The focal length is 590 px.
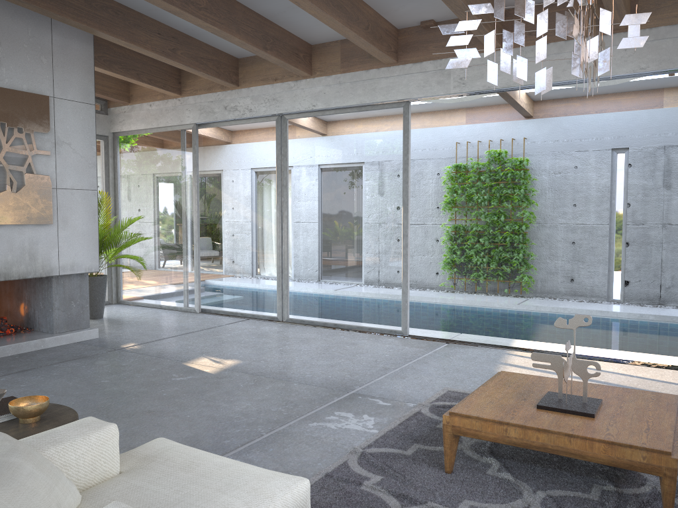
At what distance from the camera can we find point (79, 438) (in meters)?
2.43

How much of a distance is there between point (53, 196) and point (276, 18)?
3088mm

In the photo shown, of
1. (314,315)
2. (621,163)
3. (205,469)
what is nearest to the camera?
(205,469)

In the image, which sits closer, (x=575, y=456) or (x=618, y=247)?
(x=575, y=456)

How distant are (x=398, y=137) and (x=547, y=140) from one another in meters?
4.22

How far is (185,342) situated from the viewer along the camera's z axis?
6554 mm

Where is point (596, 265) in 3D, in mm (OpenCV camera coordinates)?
(4225, 190, 9619)

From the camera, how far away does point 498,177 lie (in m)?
10.2

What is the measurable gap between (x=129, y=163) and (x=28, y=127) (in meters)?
3.18

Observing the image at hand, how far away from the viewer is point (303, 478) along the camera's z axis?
2.55 metres

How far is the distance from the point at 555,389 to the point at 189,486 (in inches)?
89.8

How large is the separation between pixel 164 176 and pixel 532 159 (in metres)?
6.08

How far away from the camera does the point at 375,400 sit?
4.51 metres

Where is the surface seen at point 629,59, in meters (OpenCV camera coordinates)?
(2.68, -1.79, 5.42)

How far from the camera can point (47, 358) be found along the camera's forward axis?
230 inches

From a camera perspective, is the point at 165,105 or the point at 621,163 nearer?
the point at 165,105

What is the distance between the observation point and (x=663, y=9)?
524 centimetres

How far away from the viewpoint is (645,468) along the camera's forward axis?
8.82ft

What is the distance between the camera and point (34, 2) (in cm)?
542

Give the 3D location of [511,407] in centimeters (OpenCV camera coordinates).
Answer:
(96, 86, 326)

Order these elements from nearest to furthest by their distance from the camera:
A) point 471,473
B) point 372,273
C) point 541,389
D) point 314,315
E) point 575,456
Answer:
point 575,456 → point 471,473 → point 541,389 → point 372,273 → point 314,315

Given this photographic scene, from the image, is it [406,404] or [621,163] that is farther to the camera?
[621,163]

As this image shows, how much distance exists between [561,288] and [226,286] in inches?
220
